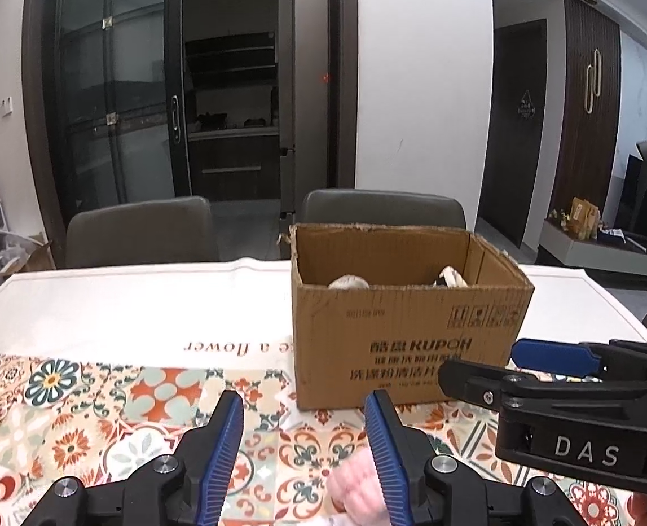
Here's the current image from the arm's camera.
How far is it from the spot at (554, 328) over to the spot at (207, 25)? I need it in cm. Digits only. 366
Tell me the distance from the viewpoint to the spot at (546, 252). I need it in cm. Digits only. 231
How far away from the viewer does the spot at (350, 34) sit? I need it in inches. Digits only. 45
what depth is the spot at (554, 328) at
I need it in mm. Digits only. 485
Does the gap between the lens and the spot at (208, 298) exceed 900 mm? No.
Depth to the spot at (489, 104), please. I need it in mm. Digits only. 1282
